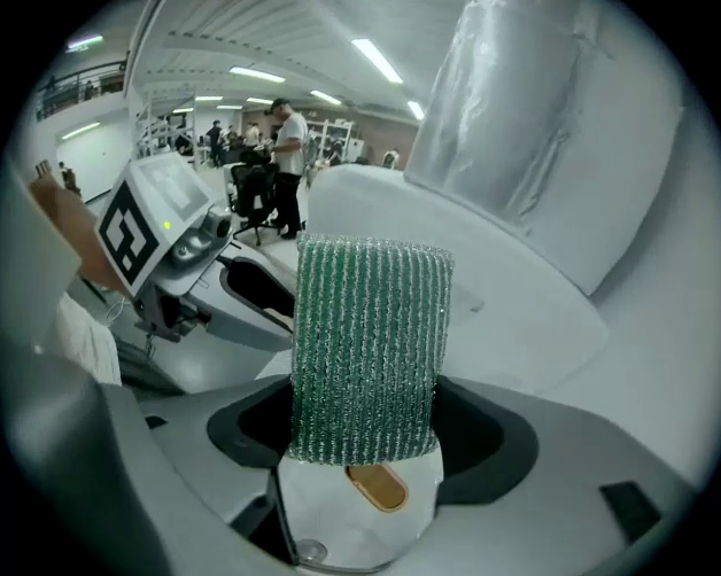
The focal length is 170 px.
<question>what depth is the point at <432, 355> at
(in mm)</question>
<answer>~77 mm</answer>
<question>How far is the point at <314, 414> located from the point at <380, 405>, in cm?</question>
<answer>~3.2 cm</answer>
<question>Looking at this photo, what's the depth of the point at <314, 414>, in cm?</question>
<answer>~7.0 cm</answer>
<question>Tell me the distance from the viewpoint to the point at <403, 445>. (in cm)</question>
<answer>~6.9 cm</answer>
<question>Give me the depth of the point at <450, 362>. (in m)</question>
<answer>~0.258 m</answer>
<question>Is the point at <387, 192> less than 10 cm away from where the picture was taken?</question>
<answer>No</answer>
